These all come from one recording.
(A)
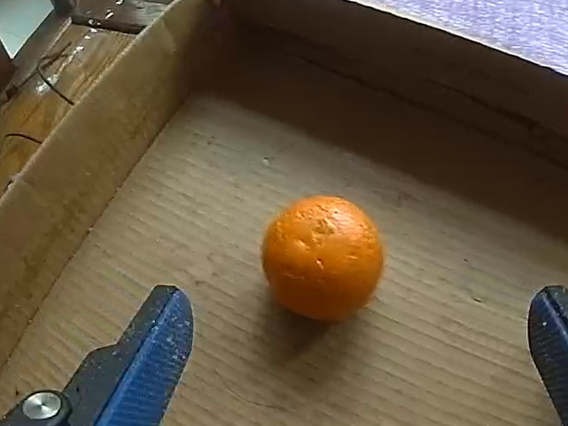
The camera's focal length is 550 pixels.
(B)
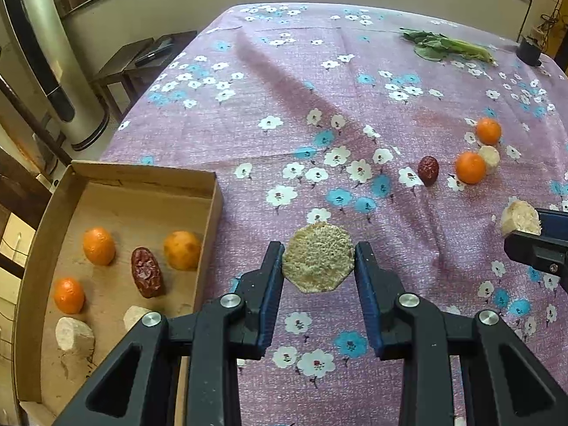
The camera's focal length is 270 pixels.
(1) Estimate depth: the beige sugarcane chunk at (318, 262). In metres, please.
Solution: 0.108m
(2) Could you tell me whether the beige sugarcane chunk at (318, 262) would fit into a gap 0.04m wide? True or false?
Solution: true
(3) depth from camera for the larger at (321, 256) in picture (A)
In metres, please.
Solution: 0.145m
